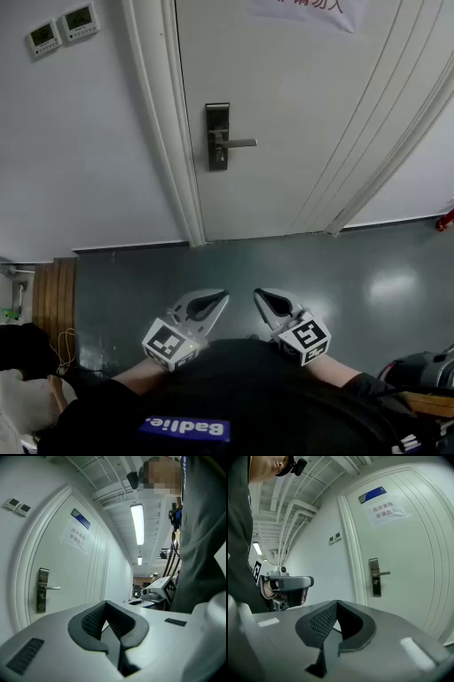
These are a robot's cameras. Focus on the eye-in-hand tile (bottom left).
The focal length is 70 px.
Input: Is the white paper notice seen at column 75, row 537 at less than 970 mm from the camera?
Output: yes
Input: Which is the more faraway one, the point at column 72, row 572 or the point at column 117, row 571?
Output: the point at column 117, row 571
Input: What's the camera's distance to the point at column 103, row 510 in mm?
Output: around 1043 mm
